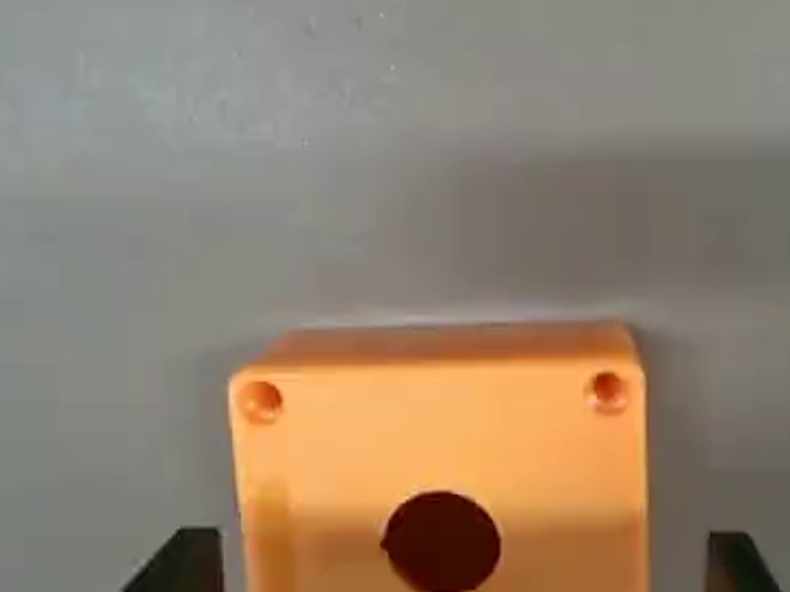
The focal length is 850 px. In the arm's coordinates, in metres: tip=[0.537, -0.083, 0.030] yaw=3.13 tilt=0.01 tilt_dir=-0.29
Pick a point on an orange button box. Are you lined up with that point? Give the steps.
Orange button box: pixel (441, 510)
Going straight down, the gripper lands at: (471, 532)
Error right in the picture: about -0.006 m
Error up in the picture: about 0.005 m
Picture right, in the arm's axes = (cos(yaw), sin(yaw)) = (cos(3.13), sin(3.13)) = (-1.000, 0.012)
Picture up, in the arm's axes = (-sin(yaw), cos(yaw)) = (-0.012, -1.000)
Move = error right * picture right + error up * picture up = -0.006 * (-1.000, 0.012) + 0.005 * (-0.012, -1.000) = (0.006, -0.005) m
New position = tip + move = (0.537, -0.083) + (0.006, -0.005) = (0.543, -0.088) m
Length of the move = sqrt(0.006^2 + (-0.005)^2) = 0.008 m
Lined up (within 0.02 m)? 0.008 < 0.02, so yes
